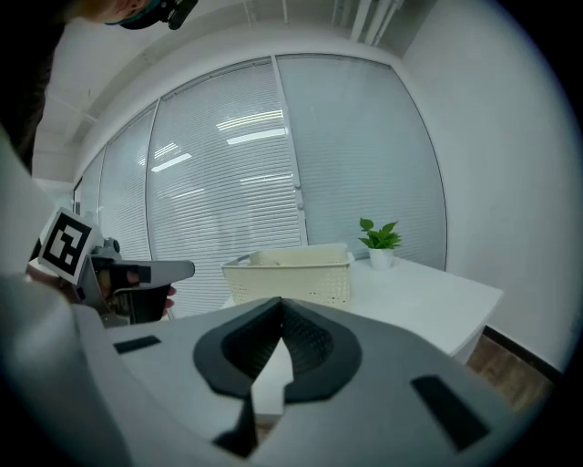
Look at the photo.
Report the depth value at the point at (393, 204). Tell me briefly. The camera is 700 millimetres from the point at (393, 204).
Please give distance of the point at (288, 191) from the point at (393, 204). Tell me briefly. Around 641 millimetres, point to point.
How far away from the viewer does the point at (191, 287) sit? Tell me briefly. Roughly 779 millimetres from the viewpoint.
